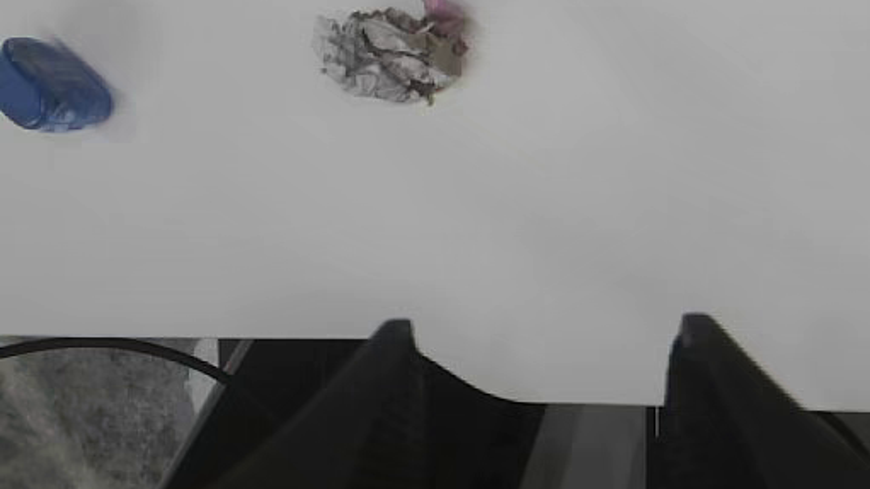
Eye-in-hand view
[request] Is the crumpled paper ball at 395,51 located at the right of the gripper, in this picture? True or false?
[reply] false
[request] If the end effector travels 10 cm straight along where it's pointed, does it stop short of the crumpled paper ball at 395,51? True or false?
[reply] true
